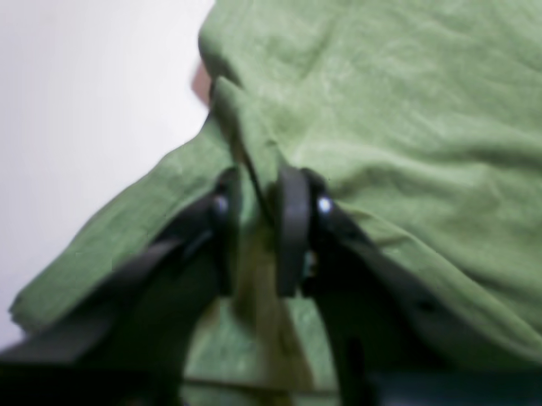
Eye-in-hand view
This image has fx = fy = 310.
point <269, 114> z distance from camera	5.8 in
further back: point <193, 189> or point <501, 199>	Point <501, 199>
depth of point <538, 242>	6.3 in
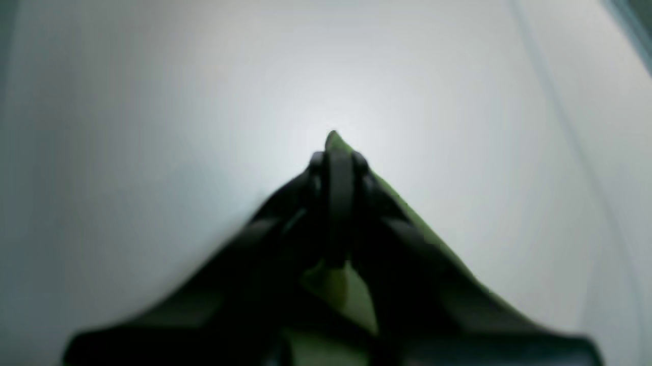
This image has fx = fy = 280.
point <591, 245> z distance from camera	9.8 in
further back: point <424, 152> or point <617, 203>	Point <617, 203>
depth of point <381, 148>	8.0 in
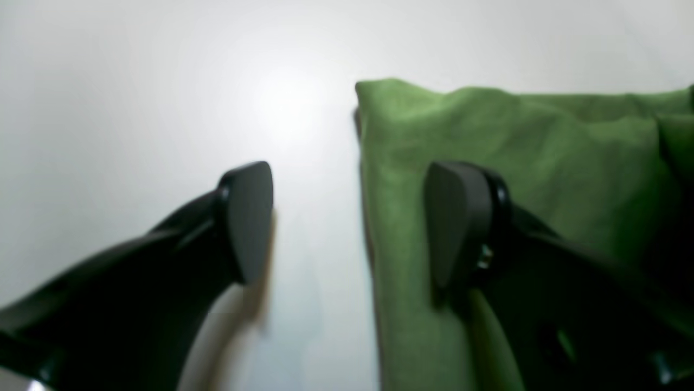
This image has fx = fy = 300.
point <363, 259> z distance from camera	5.3 in
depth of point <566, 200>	4.6 in
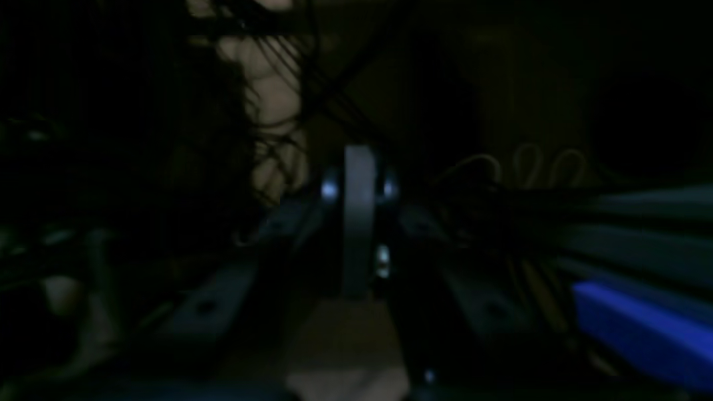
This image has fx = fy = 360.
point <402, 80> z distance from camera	22.2 in
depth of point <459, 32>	21.9 in
